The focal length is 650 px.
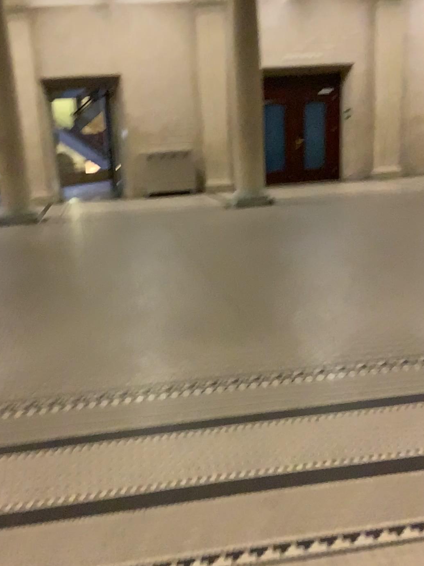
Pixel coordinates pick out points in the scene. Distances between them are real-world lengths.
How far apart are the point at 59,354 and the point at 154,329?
0.76m

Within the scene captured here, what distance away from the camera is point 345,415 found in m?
3.11

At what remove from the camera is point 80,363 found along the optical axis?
3994 mm

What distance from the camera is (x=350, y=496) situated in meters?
2.36

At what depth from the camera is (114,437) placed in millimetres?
3023

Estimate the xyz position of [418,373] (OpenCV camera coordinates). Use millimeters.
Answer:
(1120, 487, 3536)

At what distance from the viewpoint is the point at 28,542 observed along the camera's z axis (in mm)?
2187

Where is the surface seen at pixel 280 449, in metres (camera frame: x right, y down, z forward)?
(0.30, 0.72, 2.82)

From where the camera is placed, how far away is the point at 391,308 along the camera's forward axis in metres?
4.80

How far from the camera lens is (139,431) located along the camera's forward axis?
3.08 metres

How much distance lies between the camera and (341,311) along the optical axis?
15.9ft

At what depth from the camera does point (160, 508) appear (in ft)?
7.88

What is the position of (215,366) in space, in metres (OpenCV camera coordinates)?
(0.02, 0.51, 3.94)

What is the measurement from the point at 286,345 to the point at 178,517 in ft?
6.93
